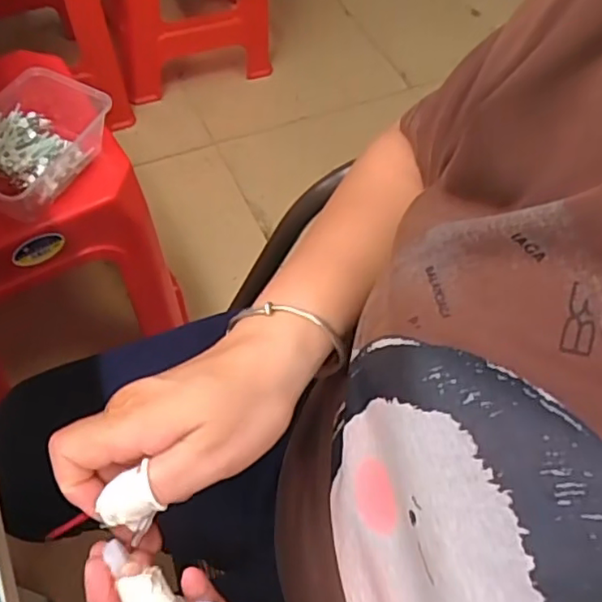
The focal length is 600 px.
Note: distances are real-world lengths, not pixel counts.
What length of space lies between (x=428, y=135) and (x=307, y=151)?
0.997 metres

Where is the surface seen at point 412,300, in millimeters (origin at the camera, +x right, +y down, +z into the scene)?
(45, 0, 264)

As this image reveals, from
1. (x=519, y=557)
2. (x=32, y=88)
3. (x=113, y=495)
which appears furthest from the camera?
(x=32, y=88)

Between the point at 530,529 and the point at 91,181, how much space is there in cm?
57.0

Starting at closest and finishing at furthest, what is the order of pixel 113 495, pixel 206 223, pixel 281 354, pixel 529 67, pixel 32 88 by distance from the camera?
pixel 529 67 < pixel 113 495 < pixel 281 354 < pixel 32 88 < pixel 206 223

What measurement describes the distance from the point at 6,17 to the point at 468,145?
1452 mm

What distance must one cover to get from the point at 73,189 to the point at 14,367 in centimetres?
52.6

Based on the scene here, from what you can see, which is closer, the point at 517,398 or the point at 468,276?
the point at 517,398

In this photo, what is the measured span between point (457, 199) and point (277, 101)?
1.151m

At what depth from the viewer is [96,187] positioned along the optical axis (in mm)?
651

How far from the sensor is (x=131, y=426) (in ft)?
0.885

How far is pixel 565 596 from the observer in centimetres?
20.5

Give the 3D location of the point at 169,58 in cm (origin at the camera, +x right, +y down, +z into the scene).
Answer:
(-29.3, -53.3, 129.8)

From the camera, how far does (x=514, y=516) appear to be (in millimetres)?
220

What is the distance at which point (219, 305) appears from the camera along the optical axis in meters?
1.140

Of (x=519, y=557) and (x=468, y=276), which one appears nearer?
(x=519, y=557)

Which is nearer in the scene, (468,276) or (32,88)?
(468,276)

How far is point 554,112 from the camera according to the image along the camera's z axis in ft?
0.793

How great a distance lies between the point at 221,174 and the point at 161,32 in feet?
1.048

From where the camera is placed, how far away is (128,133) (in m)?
1.288

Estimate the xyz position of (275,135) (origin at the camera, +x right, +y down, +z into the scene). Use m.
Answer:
(-0.064, -0.363, 1.332)

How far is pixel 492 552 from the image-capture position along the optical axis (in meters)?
0.219

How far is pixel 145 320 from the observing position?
2.633 ft
